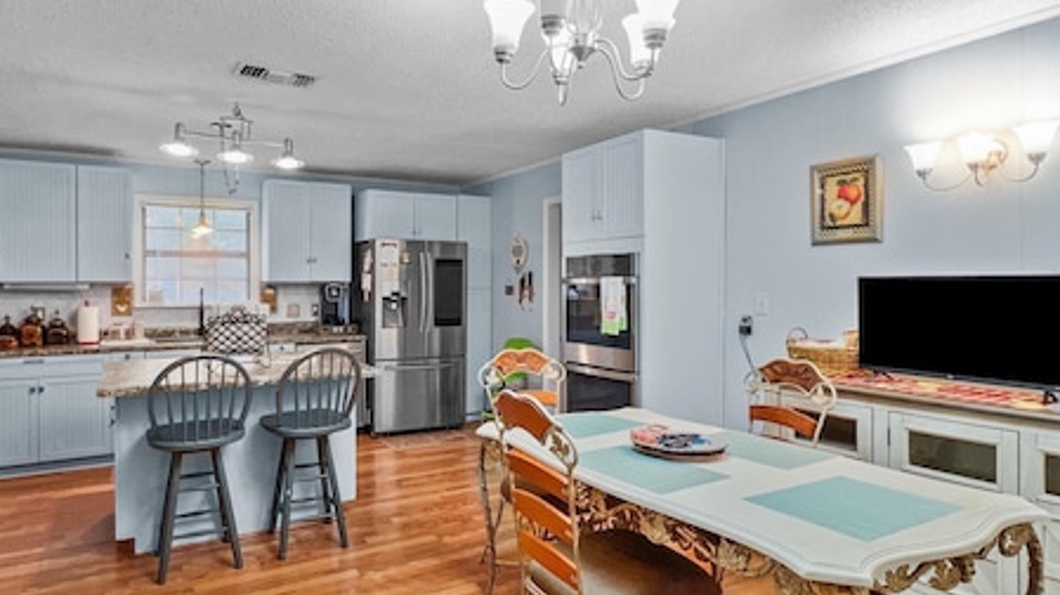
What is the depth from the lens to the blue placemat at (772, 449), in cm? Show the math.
Opposite edges: (727, 434), (830, 457)
Real span across the line of sight ≈ 35.3 cm
Span in pixels = √((830 - 727)² + (457 - 434)²) = 106 px
Focal length ≈ 660 px
Distance = focal length × real span / span in pixels = 660 × 35.3 / 106 = 219.8 cm
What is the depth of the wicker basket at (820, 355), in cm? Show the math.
Opposite edges: (786, 350), (858, 354)
Real span across the line of sight ≈ 34.8 cm
Span in pixels = √((858 - 786)² + (354 - 350)²) = 72 px
Distance = focal length × real span / span in pixels = 660 × 34.8 / 72 = 319.0 cm
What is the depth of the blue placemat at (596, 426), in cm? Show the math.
Opposite edges: (566, 429), (641, 424)
Real span across the line of sight ≈ 30.2 cm
Span in pixels = √((641 - 566)² + (429 - 424)²) = 75 px
Distance = focal length × real span / span in pixels = 660 × 30.2 / 75 = 265.8 cm
